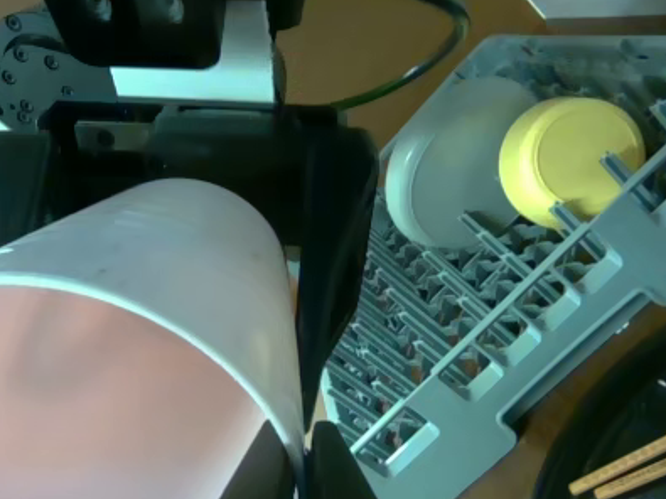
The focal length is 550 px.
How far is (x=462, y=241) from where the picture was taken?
581 millimetres

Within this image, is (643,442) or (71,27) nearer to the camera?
(71,27)

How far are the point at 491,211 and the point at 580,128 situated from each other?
0.135 metres

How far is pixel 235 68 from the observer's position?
17.1 cm

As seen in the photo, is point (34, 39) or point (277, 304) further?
point (34, 39)

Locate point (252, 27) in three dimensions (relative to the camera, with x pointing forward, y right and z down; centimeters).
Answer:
(15.9, -2.4, -6.5)

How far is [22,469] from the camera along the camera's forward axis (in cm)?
11.7

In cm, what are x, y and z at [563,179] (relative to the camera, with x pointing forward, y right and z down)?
(46.4, 19.0, -5.8)

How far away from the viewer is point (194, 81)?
0.174 m

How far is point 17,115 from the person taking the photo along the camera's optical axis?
237 millimetres

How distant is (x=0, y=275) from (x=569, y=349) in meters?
0.430

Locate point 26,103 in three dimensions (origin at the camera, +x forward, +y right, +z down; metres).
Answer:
(0.234, -0.136, -0.065)

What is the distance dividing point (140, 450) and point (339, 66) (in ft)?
2.597

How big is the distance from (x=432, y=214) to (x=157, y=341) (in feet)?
1.390

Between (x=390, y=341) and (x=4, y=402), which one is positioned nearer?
(x=4, y=402)

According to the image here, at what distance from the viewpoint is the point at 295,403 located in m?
0.090

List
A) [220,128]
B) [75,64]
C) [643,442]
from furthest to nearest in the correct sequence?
[643,442], [75,64], [220,128]

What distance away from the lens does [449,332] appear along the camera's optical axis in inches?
23.49

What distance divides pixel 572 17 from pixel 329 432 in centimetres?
89.4

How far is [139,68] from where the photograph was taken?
16.9 cm

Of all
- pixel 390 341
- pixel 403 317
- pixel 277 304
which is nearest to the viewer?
pixel 277 304

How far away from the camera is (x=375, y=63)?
859 millimetres

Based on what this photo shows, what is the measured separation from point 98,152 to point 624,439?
15.21 inches
